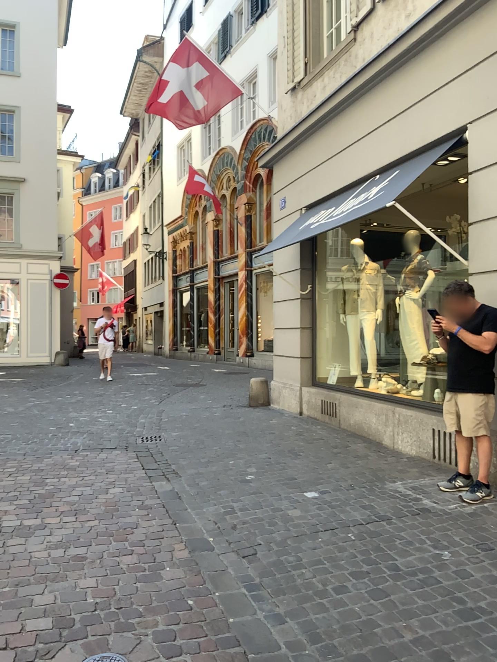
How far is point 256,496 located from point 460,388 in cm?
167

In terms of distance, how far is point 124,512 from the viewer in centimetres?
379

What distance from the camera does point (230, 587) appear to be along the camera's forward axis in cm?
277

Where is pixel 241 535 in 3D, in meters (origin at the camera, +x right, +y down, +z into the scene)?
(-0.05, 1.27, 3.42)

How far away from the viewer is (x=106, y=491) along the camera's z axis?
4242 millimetres

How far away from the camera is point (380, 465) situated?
4.82m

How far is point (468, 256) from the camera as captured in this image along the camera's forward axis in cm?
443

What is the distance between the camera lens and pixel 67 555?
306 cm

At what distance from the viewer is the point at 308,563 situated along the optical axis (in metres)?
2.99

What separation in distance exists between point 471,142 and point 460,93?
471mm

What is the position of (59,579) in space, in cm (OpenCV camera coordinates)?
(-95, 126, 279)

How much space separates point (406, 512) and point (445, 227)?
228 centimetres

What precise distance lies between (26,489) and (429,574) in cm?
302

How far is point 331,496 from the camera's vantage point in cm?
406

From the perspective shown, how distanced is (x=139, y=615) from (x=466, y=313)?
9.43ft

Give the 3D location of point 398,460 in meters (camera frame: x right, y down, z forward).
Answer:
(1.34, 1.18, 4.99)

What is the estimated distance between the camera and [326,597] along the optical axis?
2.64 meters
